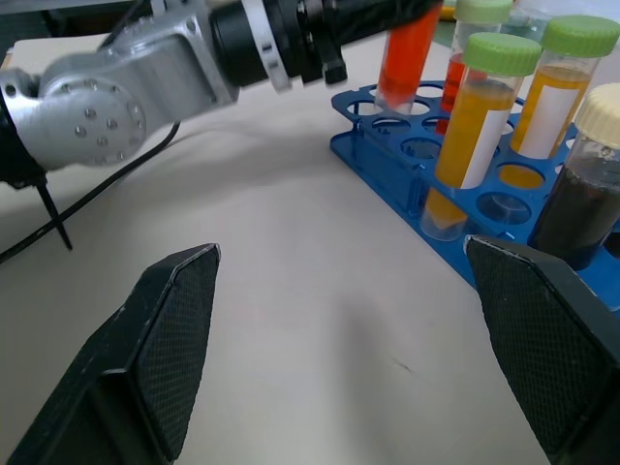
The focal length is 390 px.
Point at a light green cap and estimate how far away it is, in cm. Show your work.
Pixel: (491, 52)
Endpoints: (466, 47), (536, 61)
Size in pixels = √((536 − 466)² + (61 − 47)²) = 71 px
Actual size ≈ 3.4 cm
Depth = focal length × actual size ÷ size in pixels = 390 × 3.4 ÷ 71 = 18.7 cm
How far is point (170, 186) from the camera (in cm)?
30.1
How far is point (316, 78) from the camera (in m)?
0.24
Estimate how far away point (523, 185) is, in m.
0.23
